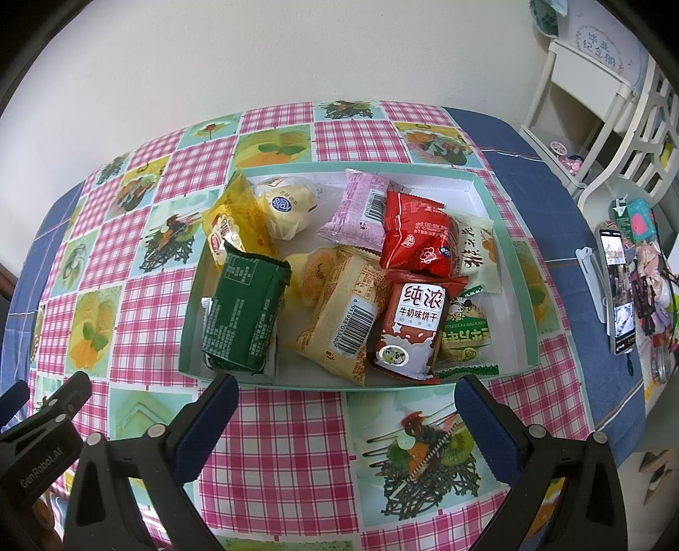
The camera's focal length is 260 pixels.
Operator: How far does the blue cloth @ (551, 202) lie from the point of view of this shot? A rough figure will do.
Robot: Approximately 12 in
Operator: Please compare the point at (528, 184) and the pink checked plastic tablecloth @ (270, 444) and say which is nearer to the camera.
Robot: The pink checked plastic tablecloth @ (270, 444)
Operator: Distance of the point at (371, 233) from the lens? A rough figure will do.
Robot: Approximately 8 in
Operator: distance camera the point at (449, 194)
A rough figure will do.
Robot: Approximately 11 in
